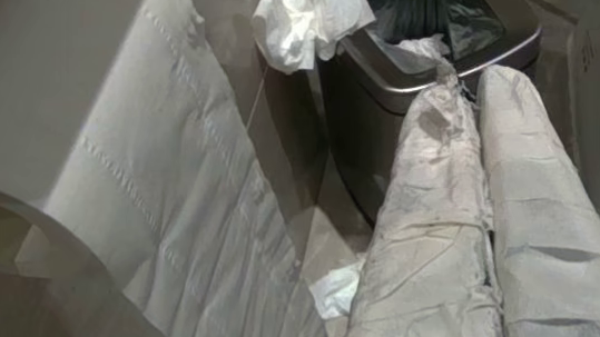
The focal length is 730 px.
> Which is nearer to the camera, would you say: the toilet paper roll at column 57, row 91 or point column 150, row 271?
the toilet paper roll at column 57, row 91
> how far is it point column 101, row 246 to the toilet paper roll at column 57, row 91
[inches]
1.9 inches
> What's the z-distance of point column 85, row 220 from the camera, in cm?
22.1 centimeters
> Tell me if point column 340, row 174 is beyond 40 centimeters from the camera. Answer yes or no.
yes
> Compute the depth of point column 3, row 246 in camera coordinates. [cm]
22.9 centimeters
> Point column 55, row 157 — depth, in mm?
214 millimeters
